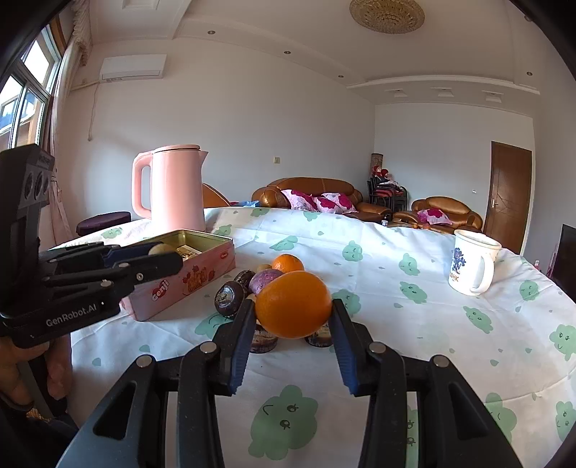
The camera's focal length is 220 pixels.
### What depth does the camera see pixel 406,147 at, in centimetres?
370.8 cm.

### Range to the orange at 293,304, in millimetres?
101 mm.

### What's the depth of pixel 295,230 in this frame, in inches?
19.9 in.

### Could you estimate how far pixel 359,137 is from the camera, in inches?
154.9 in.

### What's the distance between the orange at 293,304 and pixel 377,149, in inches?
199.2 in.

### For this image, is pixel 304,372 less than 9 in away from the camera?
Yep.

